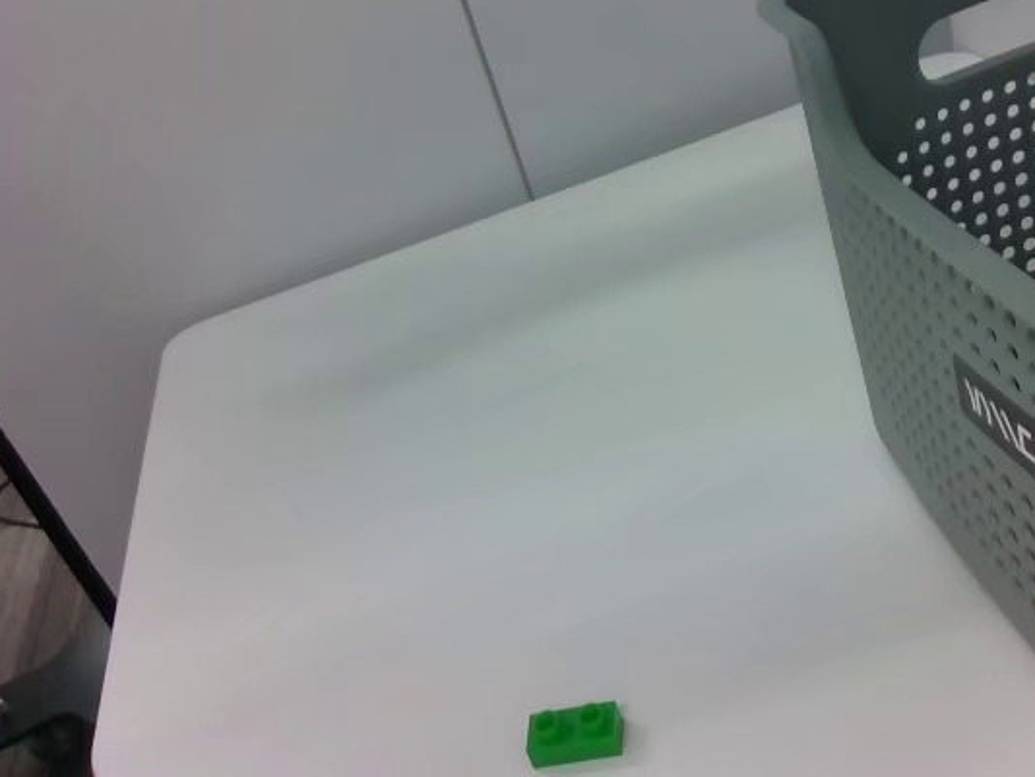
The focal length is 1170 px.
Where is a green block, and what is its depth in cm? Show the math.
Pixel: (574, 733)
Opposite edges: (529, 742), (624, 727)
Apparent size = √((624 - 529)² + (742 - 727)²) = 96 px
Physical size ≈ 3.3 cm
Distance = focal length × physical size / apparent size = 1170 × 3.3 / 96 = 40.2 cm
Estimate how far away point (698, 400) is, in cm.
55.3
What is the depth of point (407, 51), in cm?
77.7
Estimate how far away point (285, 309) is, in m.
0.770
